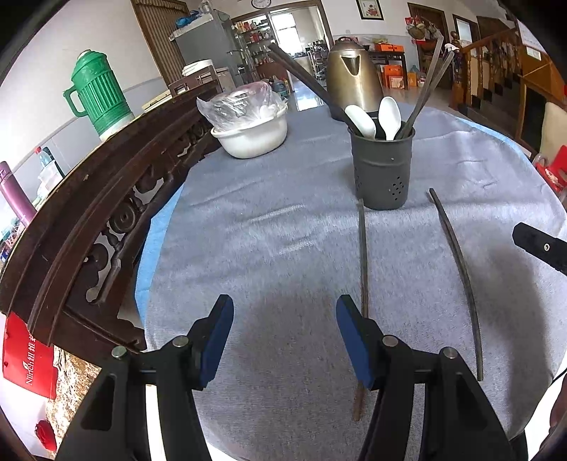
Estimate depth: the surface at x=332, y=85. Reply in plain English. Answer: The surface at x=332, y=85 sits about 42.6 cm away.
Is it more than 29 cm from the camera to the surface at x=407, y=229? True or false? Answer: false
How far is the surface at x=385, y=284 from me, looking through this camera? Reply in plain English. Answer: Roughly 19.6 cm.
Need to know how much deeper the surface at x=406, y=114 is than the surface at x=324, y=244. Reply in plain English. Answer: 20.9 cm.
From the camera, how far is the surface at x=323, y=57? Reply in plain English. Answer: That's 316.8 cm.
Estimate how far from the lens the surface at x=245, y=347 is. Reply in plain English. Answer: About 19.3 cm.
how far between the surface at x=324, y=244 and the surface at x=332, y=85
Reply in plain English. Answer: About 43.8 cm, straight-line.
